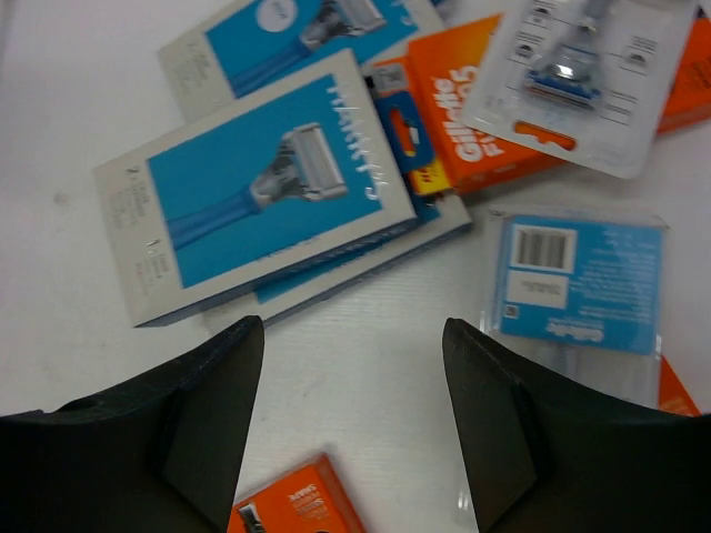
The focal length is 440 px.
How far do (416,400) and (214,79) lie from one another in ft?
0.881

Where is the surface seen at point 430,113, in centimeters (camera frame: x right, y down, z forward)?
(4.6, -9.1, 26.2)

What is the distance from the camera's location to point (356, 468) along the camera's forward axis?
0.300 m

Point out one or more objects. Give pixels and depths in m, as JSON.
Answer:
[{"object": "orange box", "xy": [441, 98], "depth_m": 0.262}, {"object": "blister card", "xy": [578, 283], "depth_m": 0.241}]

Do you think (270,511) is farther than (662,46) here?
Yes

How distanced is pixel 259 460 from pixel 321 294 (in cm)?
13.2

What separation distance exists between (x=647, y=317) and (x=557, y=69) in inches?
5.78

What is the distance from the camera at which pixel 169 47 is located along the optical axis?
326mm

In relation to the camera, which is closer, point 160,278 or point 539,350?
point 539,350

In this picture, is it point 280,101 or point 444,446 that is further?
point 444,446

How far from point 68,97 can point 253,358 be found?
378 millimetres

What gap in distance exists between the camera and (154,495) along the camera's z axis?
0.073 meters

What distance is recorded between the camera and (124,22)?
380mm

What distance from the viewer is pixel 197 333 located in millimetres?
336

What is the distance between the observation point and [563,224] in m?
0.247

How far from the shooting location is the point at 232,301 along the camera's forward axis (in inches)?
11.62

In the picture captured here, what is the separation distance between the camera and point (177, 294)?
0.268m

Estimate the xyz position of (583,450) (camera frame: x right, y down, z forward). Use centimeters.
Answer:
(2.9, 2.4, 5.5)
